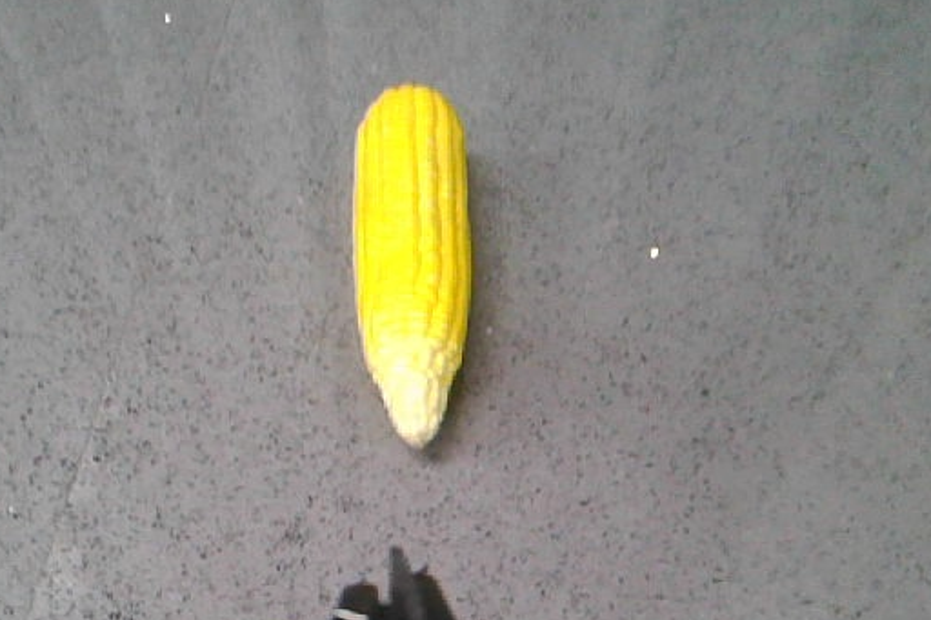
true width of the corn located at column 413, row 257 ... 4.5 cm
the corn located at column 413, row 257 depth from viewpoint ... 34.0 cm
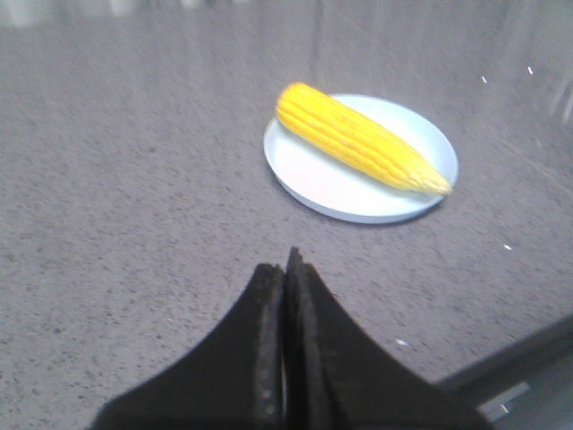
the plate located at column 327, row 185 depth from viewpoint ... 40.6 cm
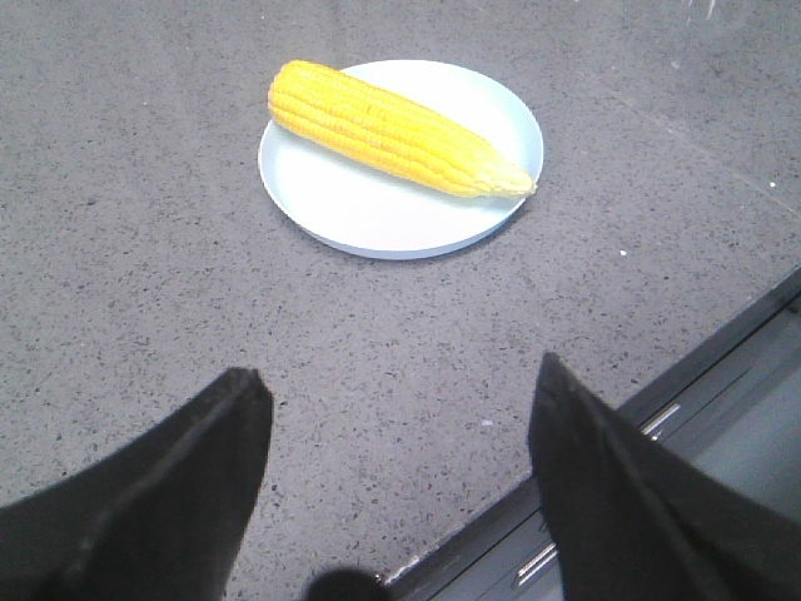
the corn located at column 359, row 119 depth from viewpoint ... 37.1 cm
